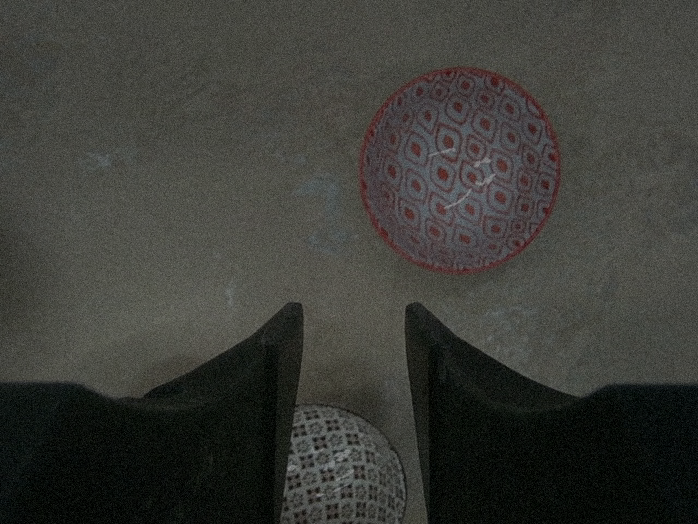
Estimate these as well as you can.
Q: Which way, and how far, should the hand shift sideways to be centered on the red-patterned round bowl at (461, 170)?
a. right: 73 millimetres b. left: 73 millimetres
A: a.
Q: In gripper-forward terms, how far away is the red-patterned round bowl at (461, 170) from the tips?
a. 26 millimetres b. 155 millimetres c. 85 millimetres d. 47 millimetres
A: b.
